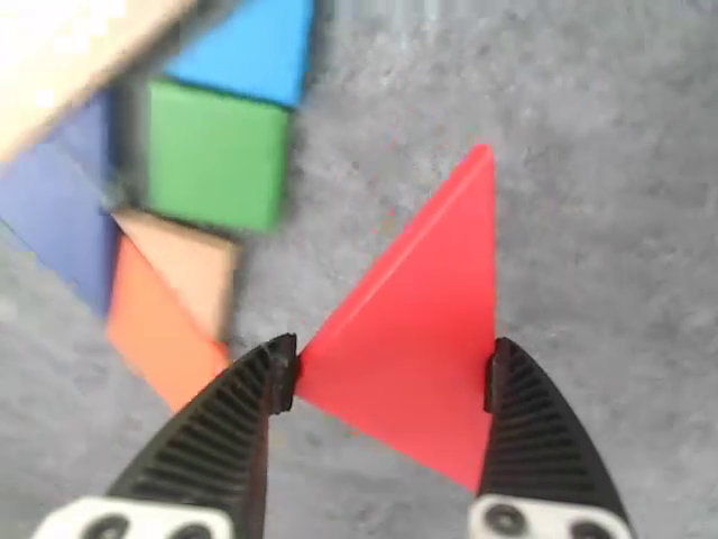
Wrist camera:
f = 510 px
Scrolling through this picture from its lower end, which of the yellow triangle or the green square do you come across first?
the yellow triangle
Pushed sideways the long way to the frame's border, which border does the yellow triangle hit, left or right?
right
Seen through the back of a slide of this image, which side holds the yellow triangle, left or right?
right
